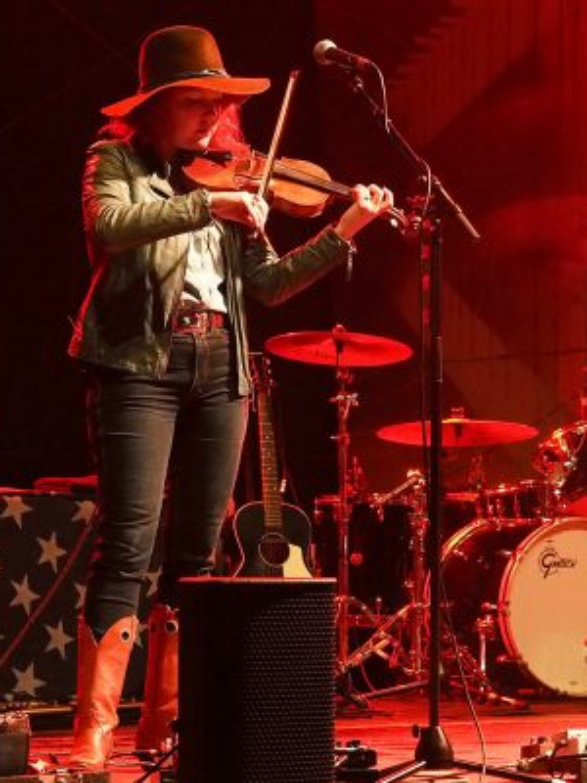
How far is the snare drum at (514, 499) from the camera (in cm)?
744.9
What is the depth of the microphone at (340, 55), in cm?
412.1
